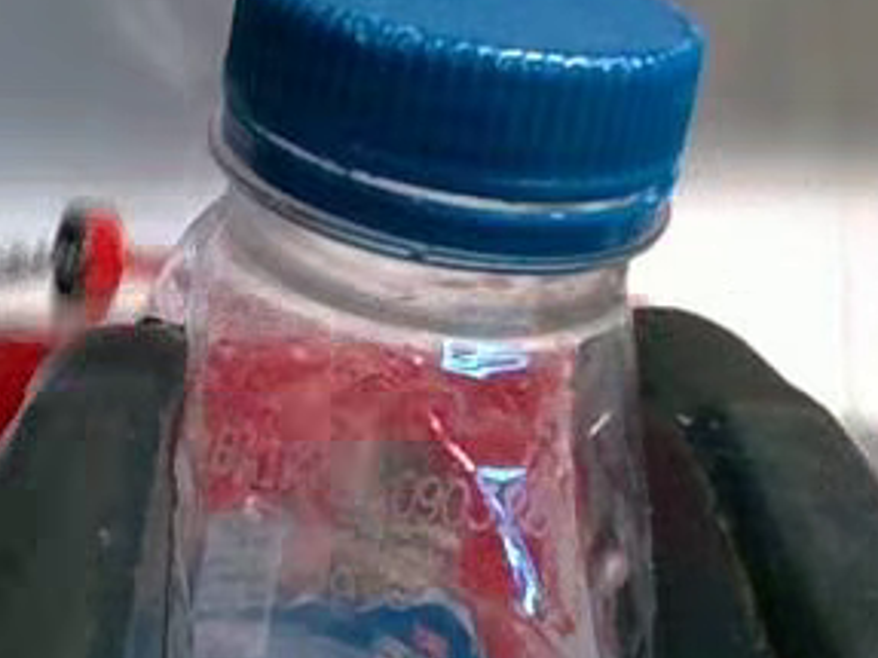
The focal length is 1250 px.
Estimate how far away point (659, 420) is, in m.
0.079
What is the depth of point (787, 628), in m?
0.063
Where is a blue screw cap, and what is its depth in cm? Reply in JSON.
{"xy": [457, 96], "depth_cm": 6.6}
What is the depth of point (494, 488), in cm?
7.5
